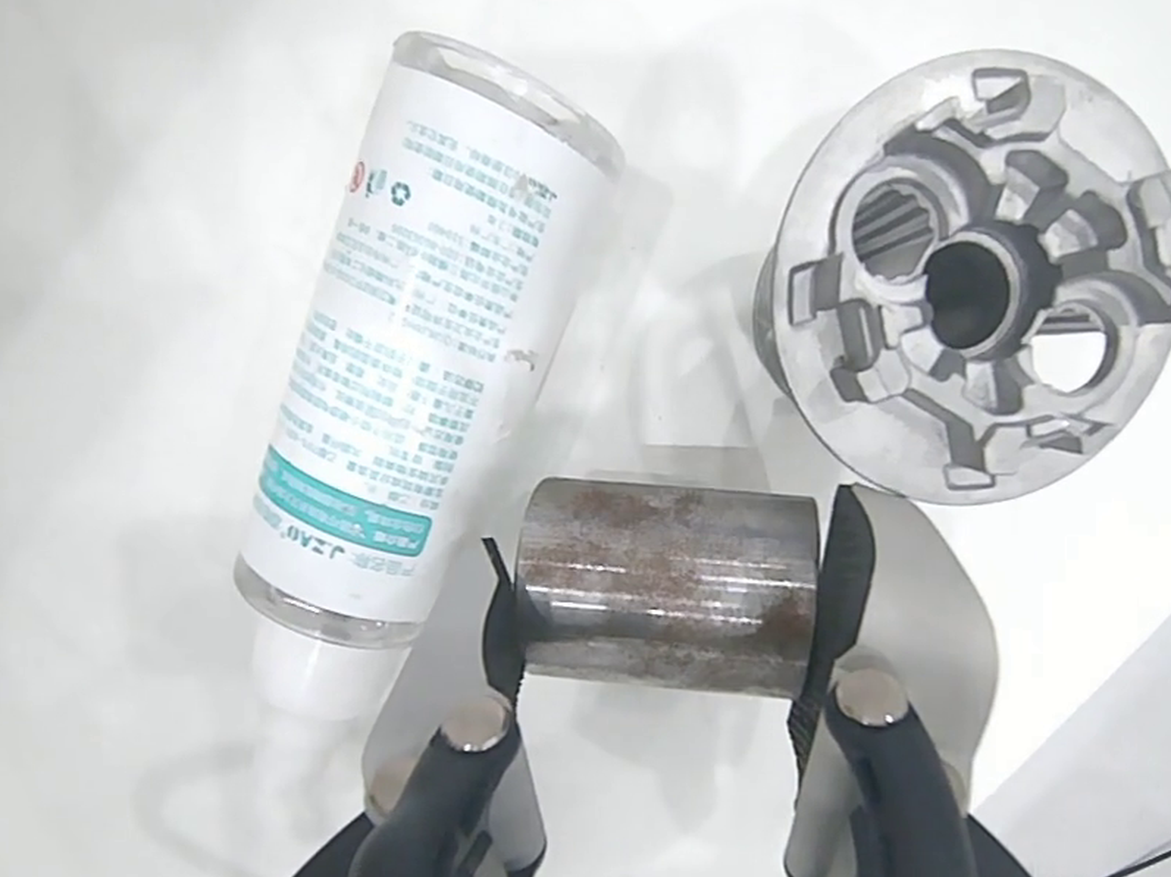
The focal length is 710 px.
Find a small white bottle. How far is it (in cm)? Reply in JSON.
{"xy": [475, 203], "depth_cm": 10.1}
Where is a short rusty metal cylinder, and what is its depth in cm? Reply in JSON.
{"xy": [638, 585], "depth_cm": 11.1}
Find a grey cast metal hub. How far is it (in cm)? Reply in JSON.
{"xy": [991, 207], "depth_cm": 9.1}
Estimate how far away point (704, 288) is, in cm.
14.4
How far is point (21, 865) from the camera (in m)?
0.172
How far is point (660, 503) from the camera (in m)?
0.117
